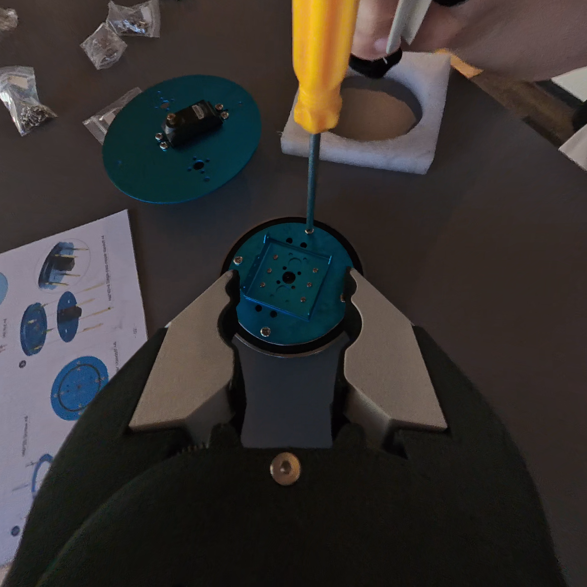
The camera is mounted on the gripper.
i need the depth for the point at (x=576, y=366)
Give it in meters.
It's 0.145 m away.
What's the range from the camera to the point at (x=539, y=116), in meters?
About 1.638 m.
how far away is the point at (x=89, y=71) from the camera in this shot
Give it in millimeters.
It's about 268 mm away.
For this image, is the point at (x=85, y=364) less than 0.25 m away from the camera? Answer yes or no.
yes
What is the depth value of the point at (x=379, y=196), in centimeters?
Estimated at 19.2 cm.
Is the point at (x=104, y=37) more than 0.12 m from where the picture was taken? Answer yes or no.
yes
